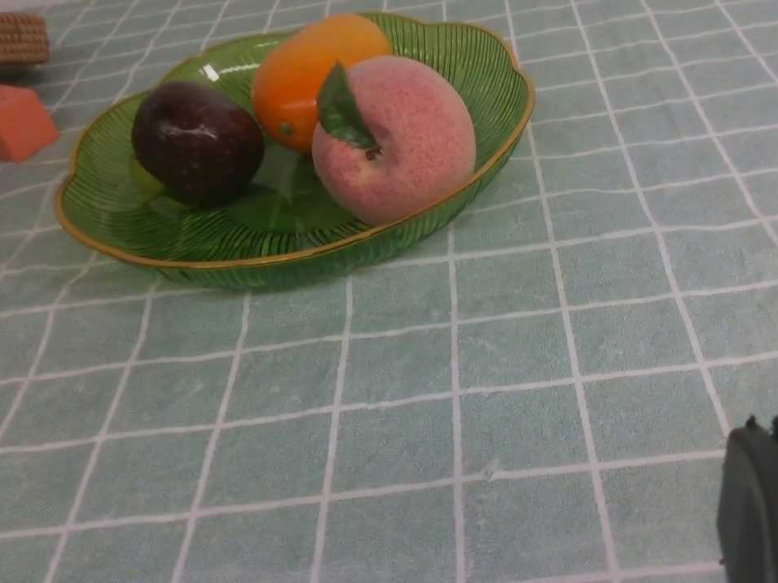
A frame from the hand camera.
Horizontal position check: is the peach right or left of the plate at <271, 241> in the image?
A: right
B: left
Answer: A: right
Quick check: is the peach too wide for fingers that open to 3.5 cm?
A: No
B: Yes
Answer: B: Yes
